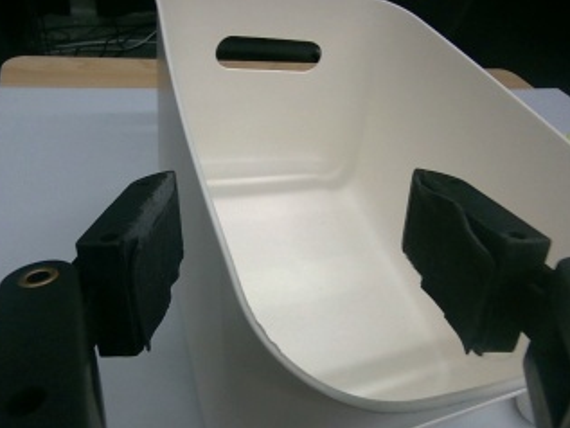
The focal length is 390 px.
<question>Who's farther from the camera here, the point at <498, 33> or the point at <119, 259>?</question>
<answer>The point at <498, 33></answer>
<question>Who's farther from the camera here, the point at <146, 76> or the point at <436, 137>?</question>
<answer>The point at <146, 76></answer>
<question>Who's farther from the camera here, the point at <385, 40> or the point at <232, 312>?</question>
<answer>The point at <385, 40></answer>
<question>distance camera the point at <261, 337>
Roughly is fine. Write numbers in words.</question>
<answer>Nine centimetres</answer>
